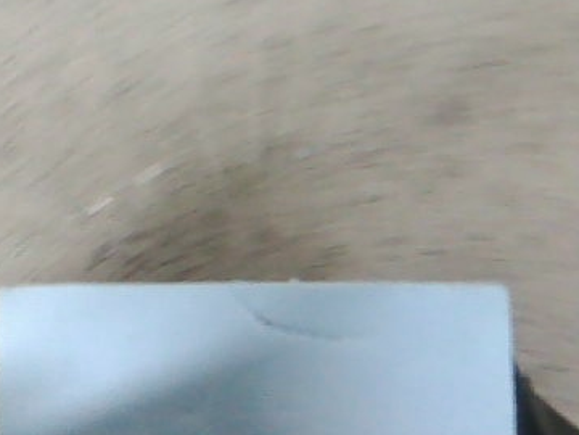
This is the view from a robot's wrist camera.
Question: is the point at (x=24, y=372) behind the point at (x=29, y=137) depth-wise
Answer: no

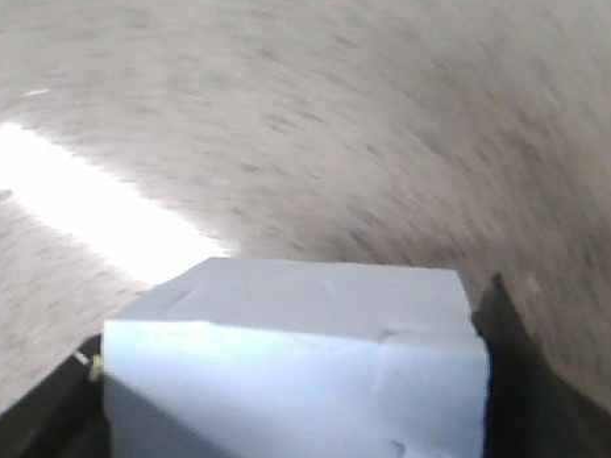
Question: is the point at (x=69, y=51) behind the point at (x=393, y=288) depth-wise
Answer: yes

